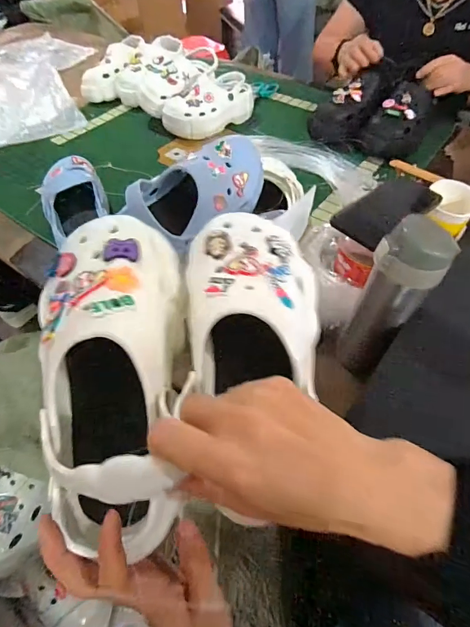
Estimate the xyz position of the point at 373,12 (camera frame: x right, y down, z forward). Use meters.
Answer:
(0.368, -0.800, 1.046)

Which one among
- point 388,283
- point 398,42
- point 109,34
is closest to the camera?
point 388,283

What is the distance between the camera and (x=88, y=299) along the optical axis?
27.1 centimetres

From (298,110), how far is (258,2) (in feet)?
3.59

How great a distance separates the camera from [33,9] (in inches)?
60.84

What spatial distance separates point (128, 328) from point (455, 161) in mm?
907

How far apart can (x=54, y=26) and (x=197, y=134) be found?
3.930 feet

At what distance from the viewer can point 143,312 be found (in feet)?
0.88

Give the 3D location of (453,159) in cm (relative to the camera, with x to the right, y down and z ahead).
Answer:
(49.2, -34.5, 87.4)

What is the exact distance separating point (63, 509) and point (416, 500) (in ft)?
0.69

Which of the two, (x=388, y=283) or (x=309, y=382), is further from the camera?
(x=388, y=283)

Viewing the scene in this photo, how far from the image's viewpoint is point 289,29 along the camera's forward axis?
1752 millimetres

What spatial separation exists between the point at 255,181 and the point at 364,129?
0.46 metres

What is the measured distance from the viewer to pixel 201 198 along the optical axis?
0.51 meters

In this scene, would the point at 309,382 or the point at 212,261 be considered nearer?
the point at 309,382

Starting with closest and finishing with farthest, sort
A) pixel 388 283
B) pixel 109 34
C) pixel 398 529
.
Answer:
pixel 398 529 → pixel 388 283 → pixel 109 34

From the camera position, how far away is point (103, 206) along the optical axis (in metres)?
0.68

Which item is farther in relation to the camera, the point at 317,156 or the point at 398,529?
the point at 317,156

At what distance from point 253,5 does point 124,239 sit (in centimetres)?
202.3

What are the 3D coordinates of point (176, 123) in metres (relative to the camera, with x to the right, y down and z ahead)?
(-0.138, -0.445, 0.904)

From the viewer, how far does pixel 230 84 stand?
941 mm

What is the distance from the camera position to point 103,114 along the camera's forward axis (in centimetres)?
101.4

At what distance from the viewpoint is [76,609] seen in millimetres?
505
